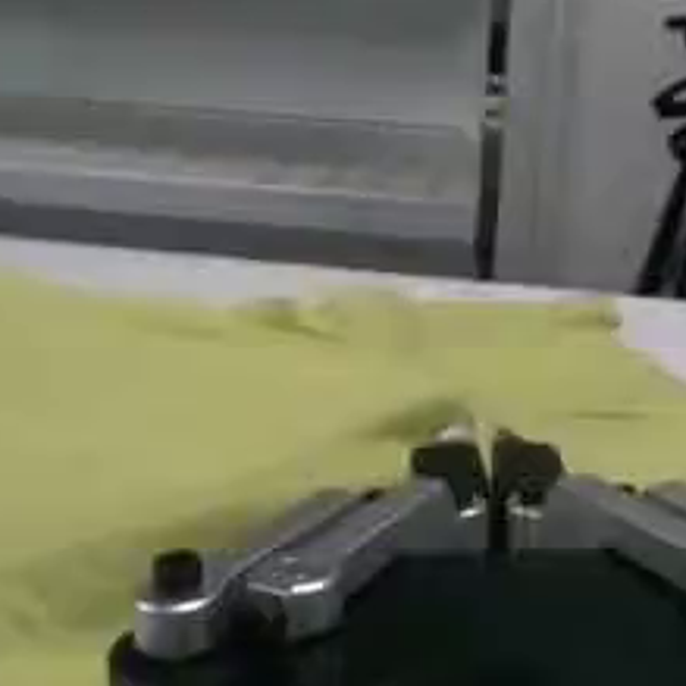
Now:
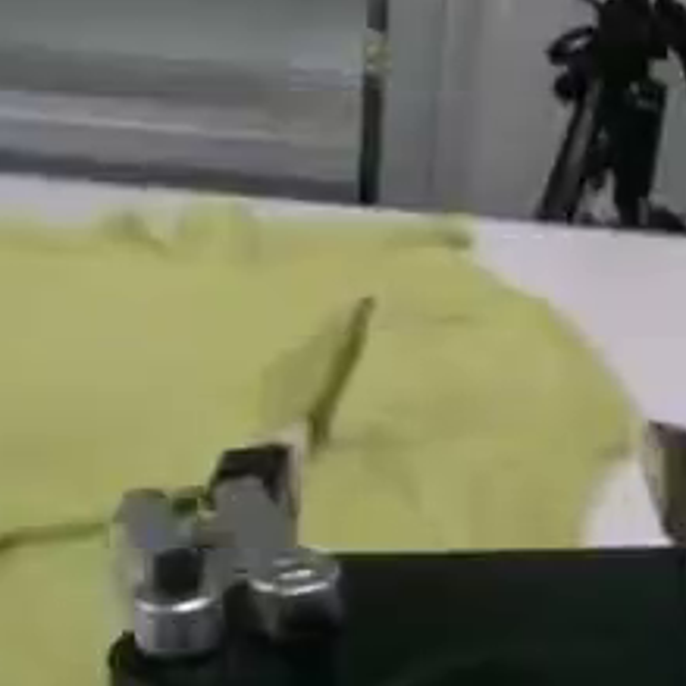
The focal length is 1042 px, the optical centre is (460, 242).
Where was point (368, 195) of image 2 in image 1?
[485, 259]
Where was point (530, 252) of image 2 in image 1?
[681, 333]
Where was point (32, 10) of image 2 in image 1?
[141, 69]
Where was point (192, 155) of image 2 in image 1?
[304, 214]
